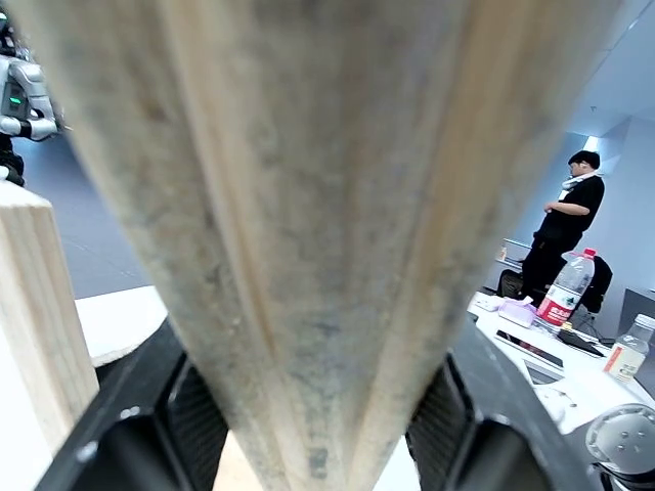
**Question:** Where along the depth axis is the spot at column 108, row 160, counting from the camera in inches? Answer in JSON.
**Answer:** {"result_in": 1.5}

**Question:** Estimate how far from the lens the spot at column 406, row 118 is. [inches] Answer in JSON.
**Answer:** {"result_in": 1.5}

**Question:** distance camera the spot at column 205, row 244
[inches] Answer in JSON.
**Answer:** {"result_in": 1.8}

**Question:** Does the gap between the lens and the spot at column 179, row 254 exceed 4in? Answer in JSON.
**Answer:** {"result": false}

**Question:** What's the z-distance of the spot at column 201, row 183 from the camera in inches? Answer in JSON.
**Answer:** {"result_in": 1.6}

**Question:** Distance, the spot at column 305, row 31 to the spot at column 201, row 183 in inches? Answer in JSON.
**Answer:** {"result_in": 0.9}

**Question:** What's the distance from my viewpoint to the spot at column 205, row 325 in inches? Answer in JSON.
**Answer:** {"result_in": 2.1}

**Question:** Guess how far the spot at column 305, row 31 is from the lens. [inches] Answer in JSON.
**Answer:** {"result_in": 1.3}

